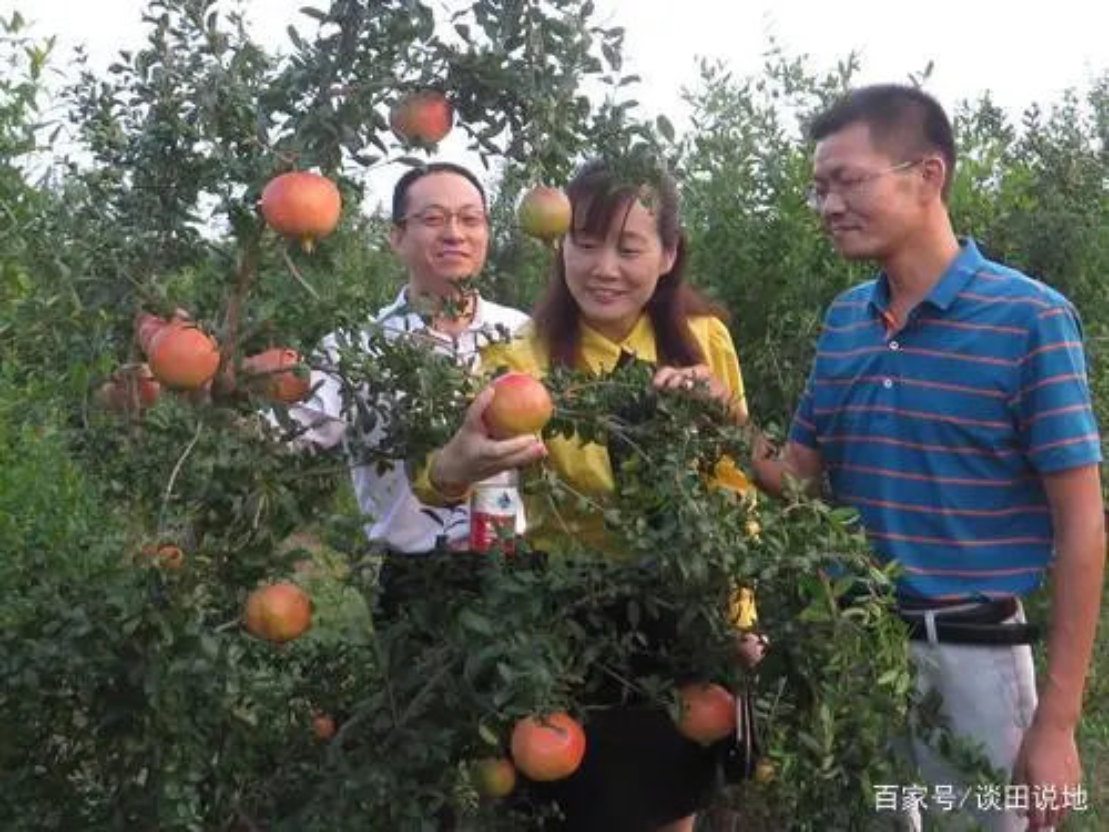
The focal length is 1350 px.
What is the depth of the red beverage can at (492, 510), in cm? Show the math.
Edges: (489, 477), (488, 548)
True size ≈ 11.0 cm
Size in the image = √((489 - 488)² + (548 - 477)²) = 71 px
Distance from the camera = focal length · true size / size in the image = 1350 · 11.0 / 71 = 209.2 cm
